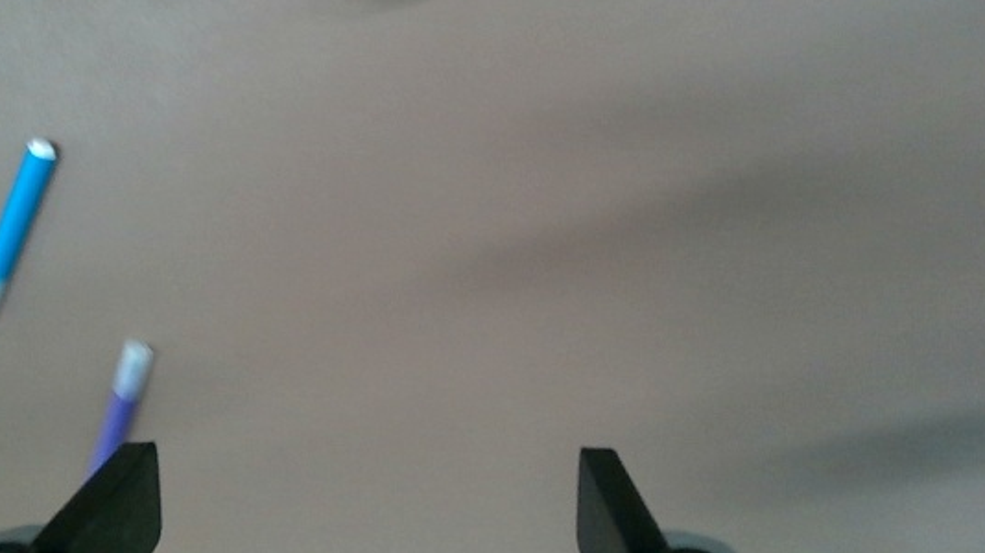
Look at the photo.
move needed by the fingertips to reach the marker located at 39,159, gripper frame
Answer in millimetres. Left: 228 millimeters, up: 54 millimeters, forward: 294 millimeters.
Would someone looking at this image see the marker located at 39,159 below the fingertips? No.
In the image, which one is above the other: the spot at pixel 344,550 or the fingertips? The fingertips.
